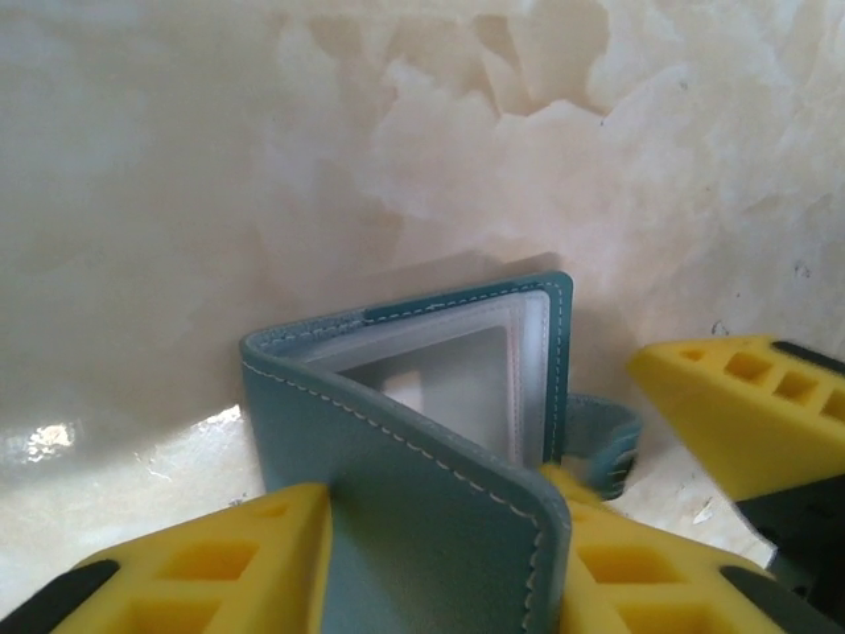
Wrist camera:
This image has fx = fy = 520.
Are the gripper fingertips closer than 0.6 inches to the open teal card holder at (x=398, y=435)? no
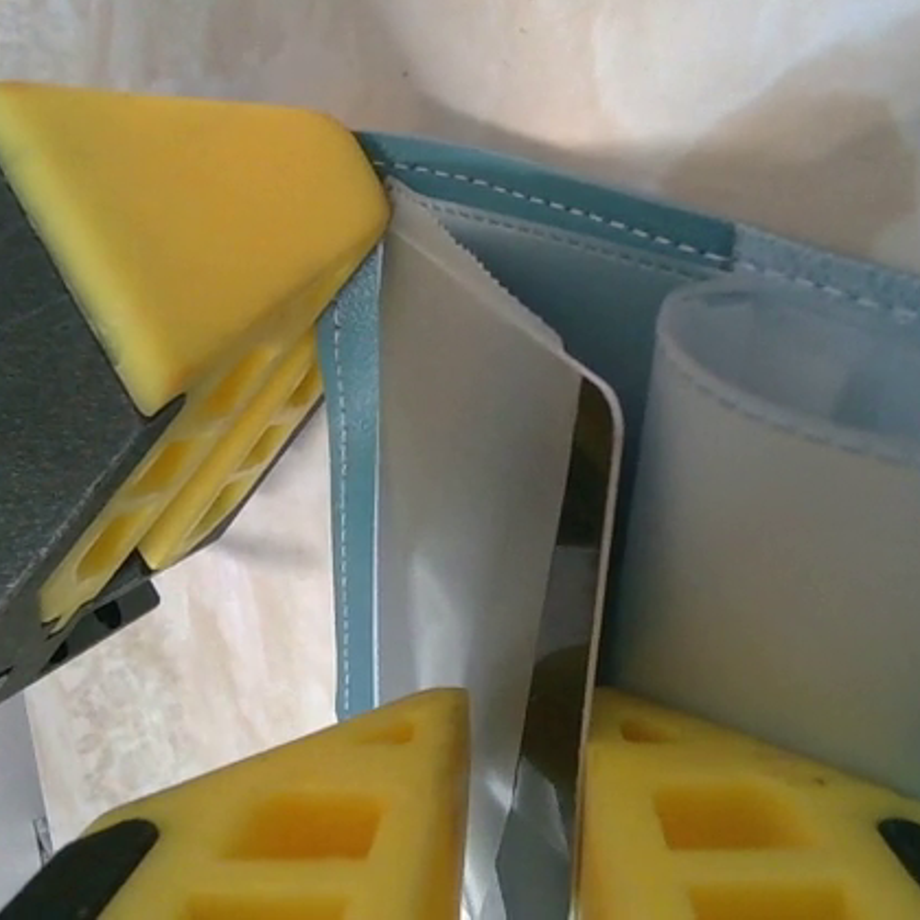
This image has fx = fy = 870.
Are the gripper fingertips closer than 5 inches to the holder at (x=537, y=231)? yes
